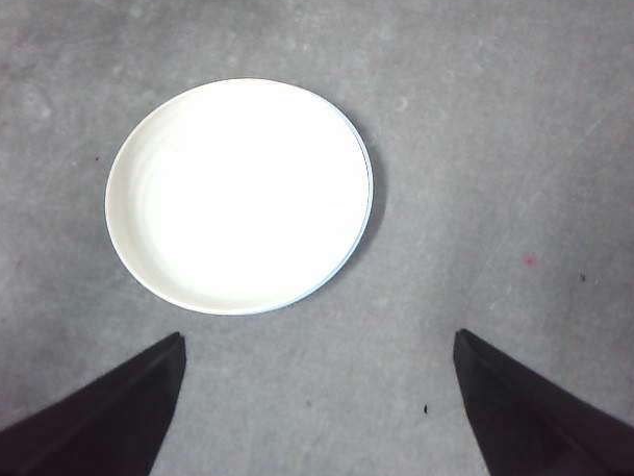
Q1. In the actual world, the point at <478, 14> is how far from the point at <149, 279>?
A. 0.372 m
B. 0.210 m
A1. A

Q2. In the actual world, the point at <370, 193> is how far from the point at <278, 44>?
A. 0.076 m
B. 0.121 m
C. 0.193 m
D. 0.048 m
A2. C

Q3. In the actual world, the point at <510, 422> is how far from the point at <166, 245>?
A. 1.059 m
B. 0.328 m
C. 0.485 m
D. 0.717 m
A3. B

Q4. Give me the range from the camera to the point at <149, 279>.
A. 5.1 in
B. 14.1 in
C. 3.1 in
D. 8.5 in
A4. B

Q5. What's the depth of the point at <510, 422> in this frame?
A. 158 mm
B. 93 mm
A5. B

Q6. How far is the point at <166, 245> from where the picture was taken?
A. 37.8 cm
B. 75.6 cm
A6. A

